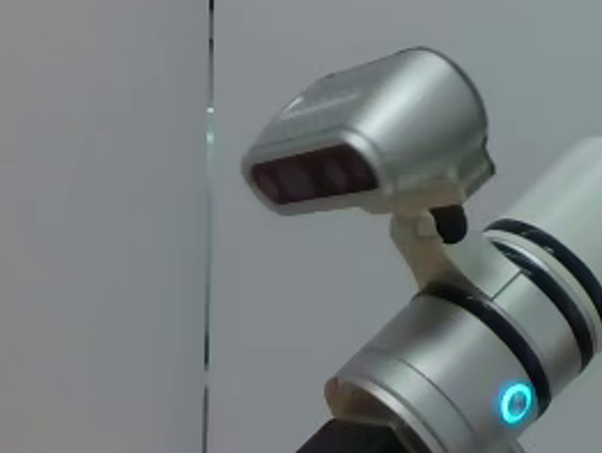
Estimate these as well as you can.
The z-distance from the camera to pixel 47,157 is 31 in.
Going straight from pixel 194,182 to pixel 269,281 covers 3 in.
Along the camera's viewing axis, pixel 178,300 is 36 in out.
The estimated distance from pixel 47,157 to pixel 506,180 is 11 in.
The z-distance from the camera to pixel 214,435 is 37 in.
